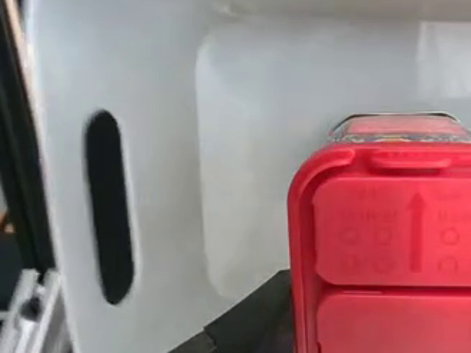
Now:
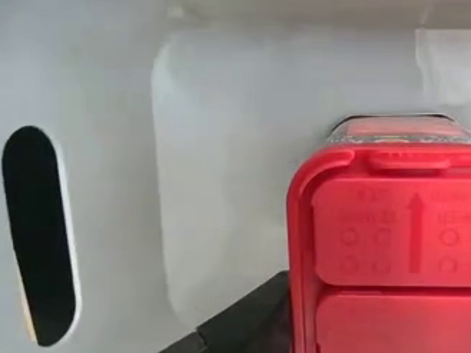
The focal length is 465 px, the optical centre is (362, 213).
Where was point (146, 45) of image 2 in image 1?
[191, 41]
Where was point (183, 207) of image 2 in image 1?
[223, 190]
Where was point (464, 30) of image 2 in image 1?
out of view
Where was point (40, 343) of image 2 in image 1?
[109, 305]
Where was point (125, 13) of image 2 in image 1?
[175, 13]
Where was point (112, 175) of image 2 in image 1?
[163, 159]
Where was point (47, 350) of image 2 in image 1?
[114, 312]
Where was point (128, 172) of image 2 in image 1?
[175, 157]
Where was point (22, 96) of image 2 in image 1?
[95, 87]
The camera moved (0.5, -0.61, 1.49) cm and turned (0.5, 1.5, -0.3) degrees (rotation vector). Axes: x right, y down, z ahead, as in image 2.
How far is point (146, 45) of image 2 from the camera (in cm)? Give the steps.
Same point in image 1: (191, 41)
Lens distortion: small
With the camera's turn undone = (191, 41) rotated by (-0.5, -1.5, 0.3) degrees = (179, 43)
Disparity in x = 179 - 146 = 33 px
Pixels from centre = 179 - 362 = -183 px
Depth = (focal length * move right - pixels from centre * move ahead) / disparity = (465 * 0.5 - (-183) * 1.49) / 33 = (232.5 - (-272.67)) / 33 = 505.17 / 33 = 15.3 cm
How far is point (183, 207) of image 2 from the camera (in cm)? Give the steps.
Same point in image 1: (223, 190)
Lens distortion: small
With the camera's turn undone = (223, 190) rotated by (-0.5, -1.5, 0.3) degrees = (210, 193)
Disparity in x = 210 - 183 = 27 px
Pixels from centre = 210 - 362 = -152 px
Depth = (focal length * move right - pixels from centre * move ahead) / disparity = (465 * 0.5 - (-152) * 1.49) / 27 = (232.5 - (-226.48)) / 27 = 458.98 / 27 = 17.0 cm
